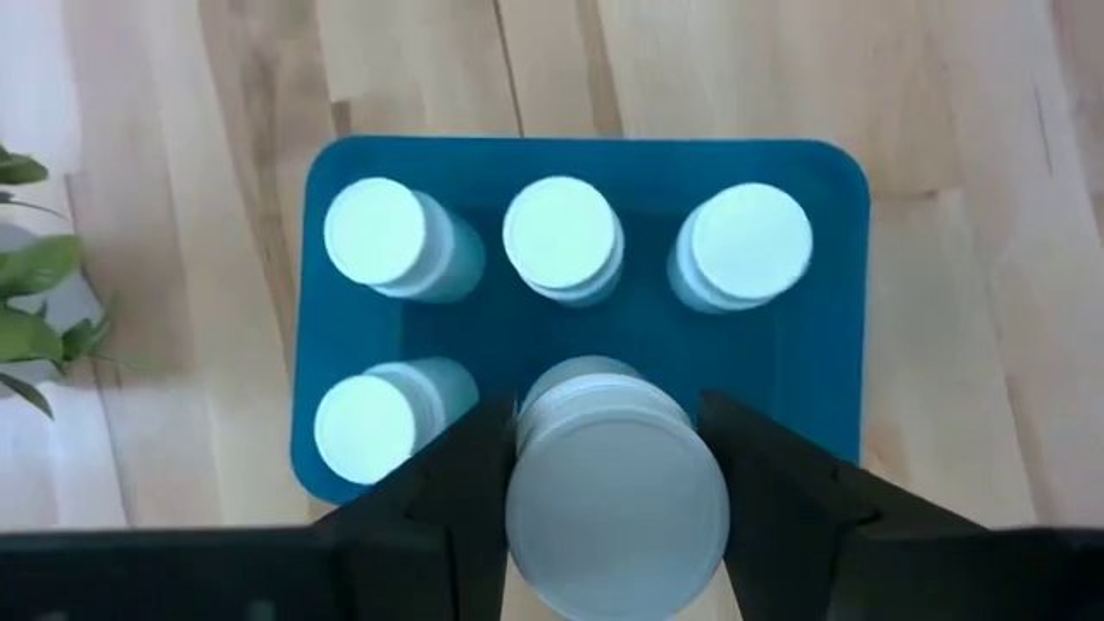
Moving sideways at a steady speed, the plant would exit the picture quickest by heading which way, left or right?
Left

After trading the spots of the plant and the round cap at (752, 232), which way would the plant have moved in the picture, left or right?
Right

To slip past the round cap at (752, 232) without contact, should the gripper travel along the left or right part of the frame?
Left

